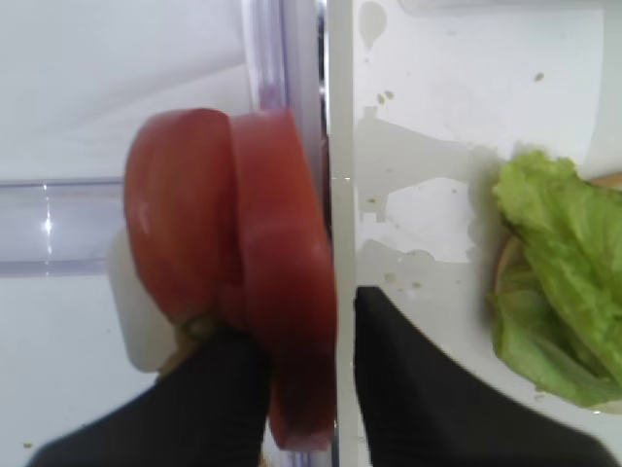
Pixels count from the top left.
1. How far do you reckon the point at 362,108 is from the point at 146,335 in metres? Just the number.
0.091
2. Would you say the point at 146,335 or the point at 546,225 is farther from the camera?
point at 546,225
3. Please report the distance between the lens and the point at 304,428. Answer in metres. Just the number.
0.110
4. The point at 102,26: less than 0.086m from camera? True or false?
False
